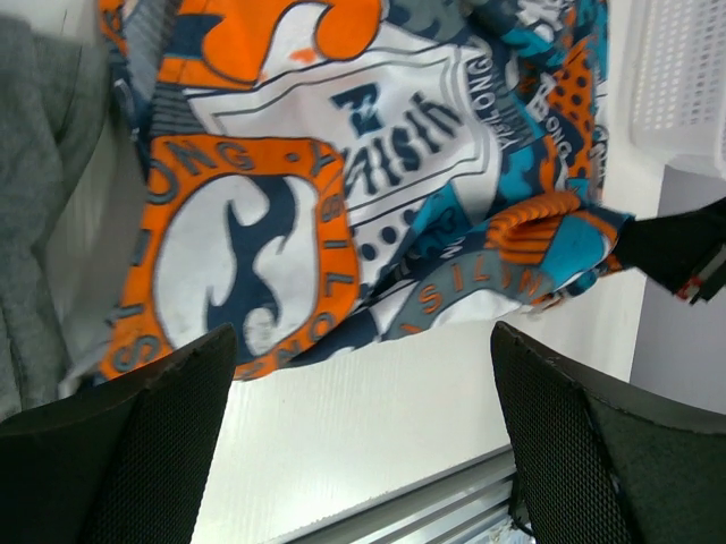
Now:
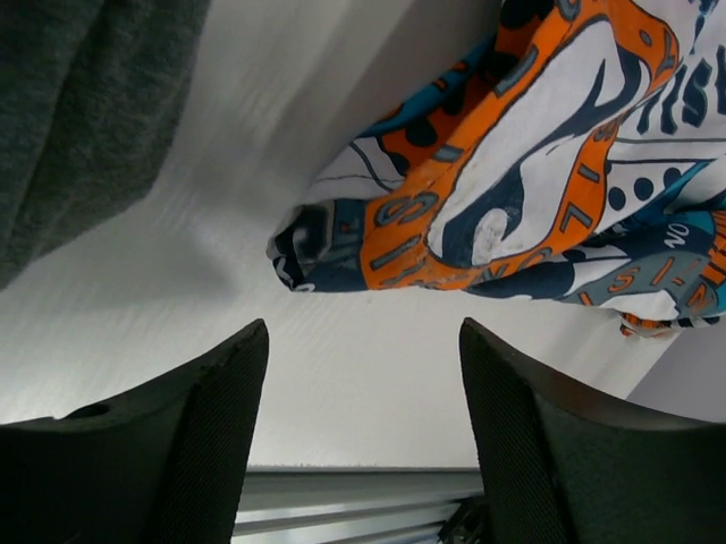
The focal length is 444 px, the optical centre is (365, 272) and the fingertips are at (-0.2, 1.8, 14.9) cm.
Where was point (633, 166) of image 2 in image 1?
[374, 221]
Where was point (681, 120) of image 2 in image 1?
[403, 171]
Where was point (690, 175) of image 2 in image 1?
[430, 205]
